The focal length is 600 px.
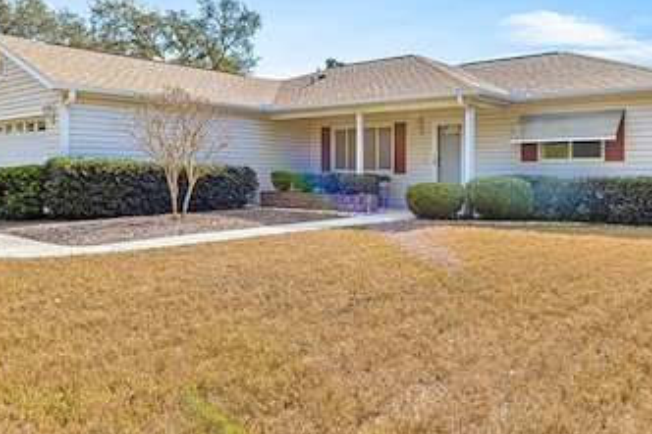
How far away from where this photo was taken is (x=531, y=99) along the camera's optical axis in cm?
1455

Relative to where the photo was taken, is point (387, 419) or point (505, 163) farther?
point (505, 163)

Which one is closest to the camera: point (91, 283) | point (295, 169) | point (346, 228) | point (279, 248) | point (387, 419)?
point (387, 419)

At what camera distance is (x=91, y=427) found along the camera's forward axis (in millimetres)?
3545

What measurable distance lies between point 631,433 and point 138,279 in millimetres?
5384

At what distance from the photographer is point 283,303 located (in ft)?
19.4

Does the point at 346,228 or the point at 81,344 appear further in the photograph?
the point at 346,228

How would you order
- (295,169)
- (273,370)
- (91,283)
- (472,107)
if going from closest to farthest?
1. (273,370)
2. (91,283)
3. (472,107)
4. (295,169)

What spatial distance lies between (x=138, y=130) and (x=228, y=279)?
986 cm

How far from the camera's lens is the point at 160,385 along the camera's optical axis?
13.3ft

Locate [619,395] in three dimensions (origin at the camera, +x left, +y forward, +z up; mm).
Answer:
(-1810, 3669, -1091)

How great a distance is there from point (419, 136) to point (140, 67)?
28.5 ft

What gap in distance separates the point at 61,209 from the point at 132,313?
911 cm

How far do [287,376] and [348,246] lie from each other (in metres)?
5.14

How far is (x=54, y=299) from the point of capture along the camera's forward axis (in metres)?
6.29

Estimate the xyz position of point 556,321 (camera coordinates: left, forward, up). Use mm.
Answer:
(-2002, 5152, -891)

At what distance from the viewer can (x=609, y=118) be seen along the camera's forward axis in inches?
542

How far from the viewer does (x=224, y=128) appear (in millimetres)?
17233

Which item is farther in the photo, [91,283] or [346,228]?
[346,228]

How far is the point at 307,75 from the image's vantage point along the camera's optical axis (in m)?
21.7

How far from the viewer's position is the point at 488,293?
611 cm

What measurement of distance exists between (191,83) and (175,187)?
536 cm

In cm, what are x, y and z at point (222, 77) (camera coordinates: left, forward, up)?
(343, 2049, 476)
